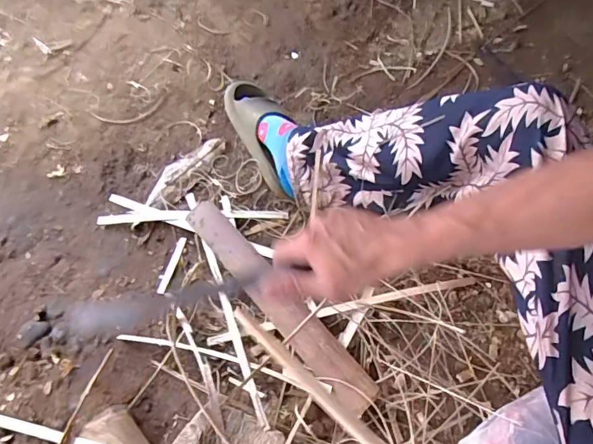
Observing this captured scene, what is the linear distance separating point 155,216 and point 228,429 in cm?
39.9

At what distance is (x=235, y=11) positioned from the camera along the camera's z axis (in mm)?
1067

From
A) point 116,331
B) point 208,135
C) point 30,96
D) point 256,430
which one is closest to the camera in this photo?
point 256,430

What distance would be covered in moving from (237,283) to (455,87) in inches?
23.44

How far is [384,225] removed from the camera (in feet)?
1.356

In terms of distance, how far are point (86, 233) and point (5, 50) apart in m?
0.521

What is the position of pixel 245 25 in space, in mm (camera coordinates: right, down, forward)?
(-102, -427, 1050)

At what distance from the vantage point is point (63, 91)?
1.018m

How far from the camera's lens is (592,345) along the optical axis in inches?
16.16

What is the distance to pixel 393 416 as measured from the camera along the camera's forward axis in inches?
24.99

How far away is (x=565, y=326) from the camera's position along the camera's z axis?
0.425m

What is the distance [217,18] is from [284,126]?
0.434 meters

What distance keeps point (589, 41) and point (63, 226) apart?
1112mm

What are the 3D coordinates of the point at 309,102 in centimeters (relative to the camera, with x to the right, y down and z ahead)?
(3.2, -23.7, 93.7)

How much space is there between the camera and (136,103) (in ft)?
3.268

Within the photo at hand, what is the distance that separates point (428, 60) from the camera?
0.966 meters

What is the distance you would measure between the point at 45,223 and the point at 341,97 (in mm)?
597

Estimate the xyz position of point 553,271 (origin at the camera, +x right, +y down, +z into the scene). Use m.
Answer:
(0.263, 0.051, 0.440)

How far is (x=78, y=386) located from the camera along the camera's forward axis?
727 millimetres

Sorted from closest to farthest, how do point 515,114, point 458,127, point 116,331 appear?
point 515,114 → point 458,127 → point 116,331

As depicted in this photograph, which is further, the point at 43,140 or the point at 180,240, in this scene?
the point at 43,140

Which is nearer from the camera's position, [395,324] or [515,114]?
[515,114]

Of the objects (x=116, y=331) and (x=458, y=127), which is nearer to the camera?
(x=458, y=127)
